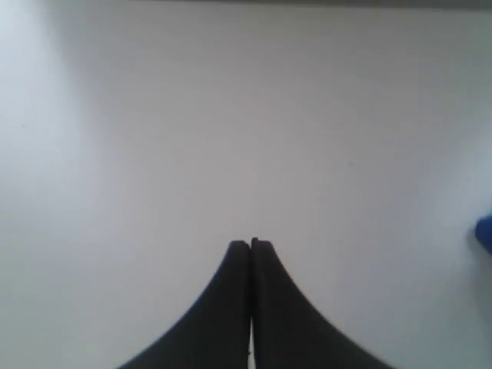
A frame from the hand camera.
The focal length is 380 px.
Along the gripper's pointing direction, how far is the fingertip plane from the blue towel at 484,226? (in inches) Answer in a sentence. The forward distance from the fingertips along the tool axis to the blue towel at 484,226 is 7.6 inches.
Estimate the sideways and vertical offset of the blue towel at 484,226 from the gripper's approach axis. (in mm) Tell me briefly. Go 208 millimeters to the right and 94 millimeters down.
